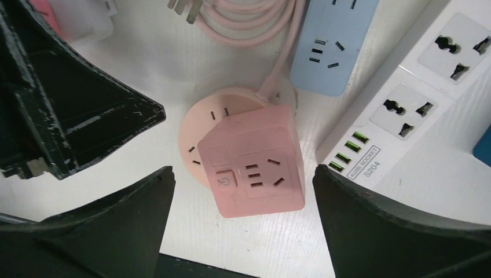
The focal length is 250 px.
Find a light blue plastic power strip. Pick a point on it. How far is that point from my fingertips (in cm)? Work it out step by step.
Where the fingertips would meet: pixel (243, 171), depth ≈ 14.9 cm
Light blue plastic power strip: pixel (338, 18), depth ≈ 17.1 cm
Forward = object depth − fingertip depth = 17.1 − 14.9 = 2.2 cm
Right of the fingertips ≈ 6.5 cm
Down from the fingertips ≈ -10.2 cm
Straight-line distance = √(forward² + right² + down²) = √(2.2² + 6.5² + (-10.2)²) = 12.3 cm
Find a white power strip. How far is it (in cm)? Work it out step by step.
Pixel: (439, 60)
Opposite edges: (383, 65), (444, 112)
Apparent size = √((444 − 383)² + (112 − 65)²) = 77 px
Actual size ≈ 5.4 cm
Depth = focal length × actual size / apparent size = 250 × 5.4 / 77 = 17.5 cm
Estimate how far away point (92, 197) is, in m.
0.319
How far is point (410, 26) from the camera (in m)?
0.186
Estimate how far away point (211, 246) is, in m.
0.310
